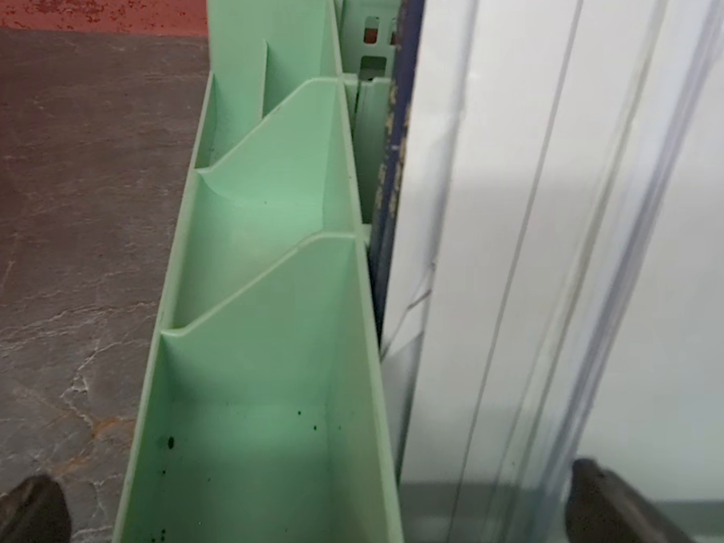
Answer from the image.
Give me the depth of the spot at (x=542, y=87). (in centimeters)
It's 10 centimetres away.
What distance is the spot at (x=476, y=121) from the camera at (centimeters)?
That's 10 centimetres.
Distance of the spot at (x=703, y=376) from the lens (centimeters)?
Close to 13 centimetres.
